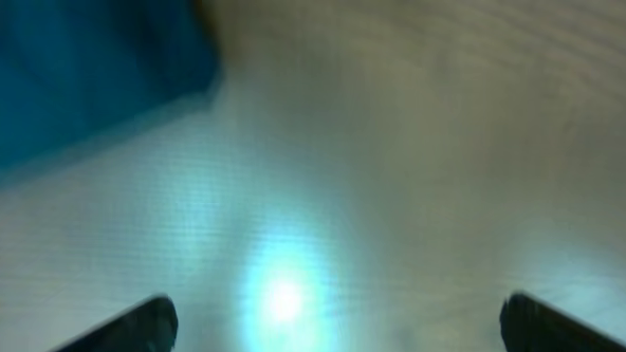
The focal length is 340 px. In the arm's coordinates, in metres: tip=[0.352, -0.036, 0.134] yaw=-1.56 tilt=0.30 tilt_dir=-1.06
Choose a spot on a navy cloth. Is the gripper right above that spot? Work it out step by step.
Navy cloth: pixel (94, 74)
Spot straight below the gripper: (282, 175)
Gap right in the picture ≈ -0.095 m
Gap up in the picture ≈ 0.063 m
Picture right, in the arm's axes = (cos(yaw), sin(yaw)) = (cos(-1.56), sin(-1.56)) = (0.011, -1.000)
Picture up, in the arm's axes = (-sin(yaw), cos(yaw)) = (1.000, 0.011)
Move = gap right * picture right + gap up * picture up = -0.095 * (0.011, -1.000) + 0.063 * (1.000, 0.011) = (0.062, 0.096) m
Goal = tip + move = (0.352, -0.036) + (0.062, 0.096) = (0.414, 0.060) m
Length of the move = sqrt(0.062^2 + 0.096^2) = 0.114 m
Lined up (within 0.02 m)? 0.114 >= 0.02, so no
